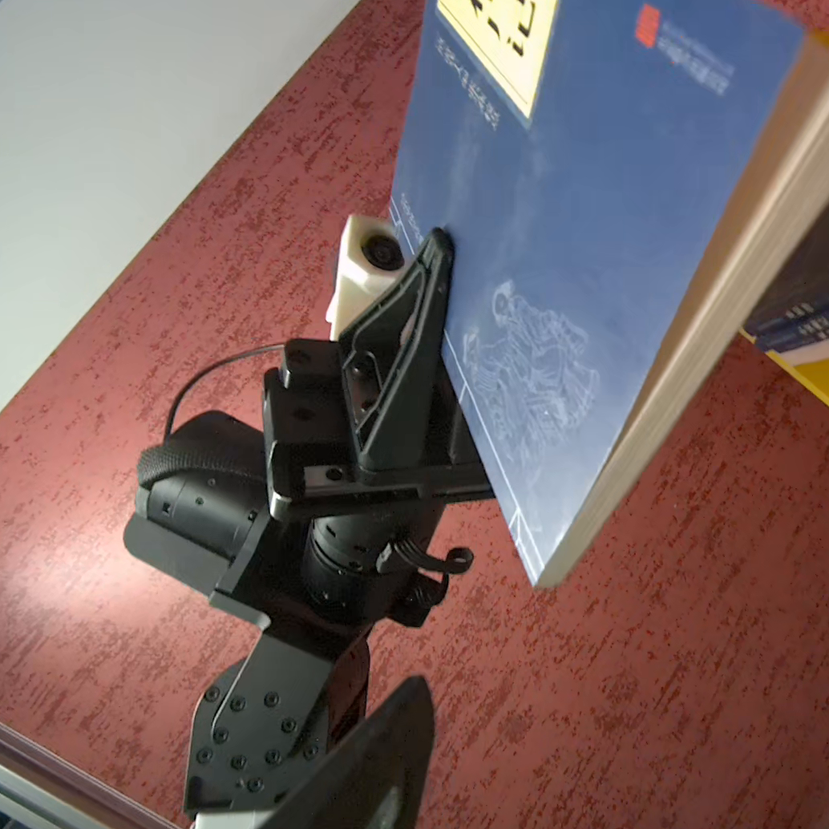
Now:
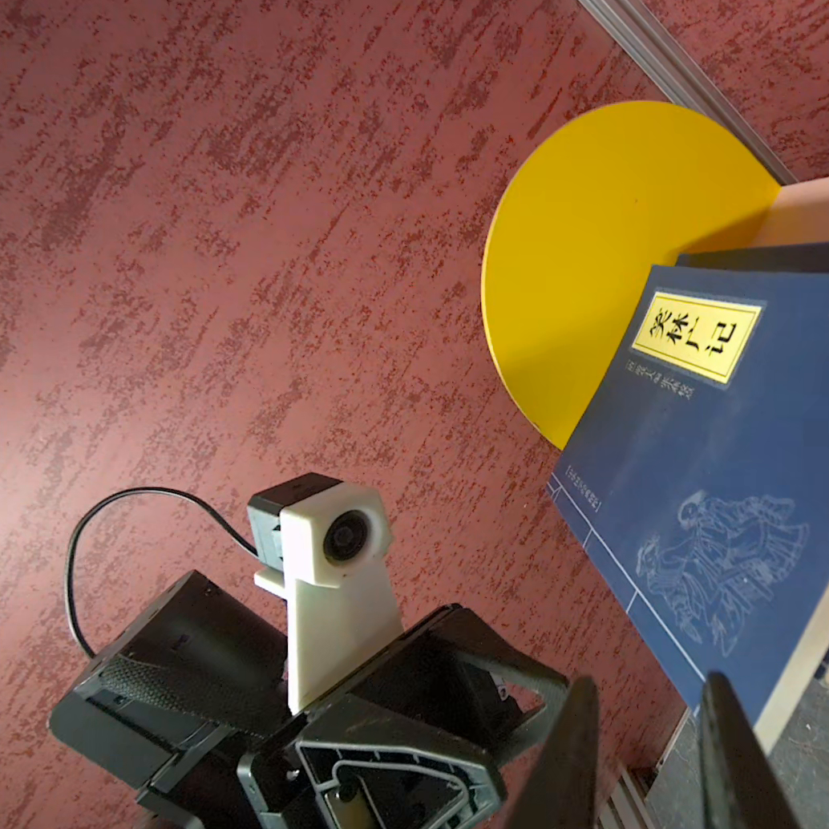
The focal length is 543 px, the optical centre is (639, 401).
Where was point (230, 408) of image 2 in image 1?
hidden
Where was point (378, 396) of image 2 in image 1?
hidden
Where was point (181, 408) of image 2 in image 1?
hidden
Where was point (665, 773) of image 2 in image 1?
out of view
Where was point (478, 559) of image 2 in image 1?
[628, 554]
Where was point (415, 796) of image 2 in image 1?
moved
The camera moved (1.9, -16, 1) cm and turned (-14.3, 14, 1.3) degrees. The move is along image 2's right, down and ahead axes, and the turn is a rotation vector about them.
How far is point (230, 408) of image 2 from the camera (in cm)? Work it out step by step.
Same point in image 1: hidden, so can't triangulate
Estimated depth ≈ 50.1 cm
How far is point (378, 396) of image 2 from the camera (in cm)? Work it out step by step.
Same point in image 1: hidden, so can't triangulate
Estimated depth ≈ 55.3 cm
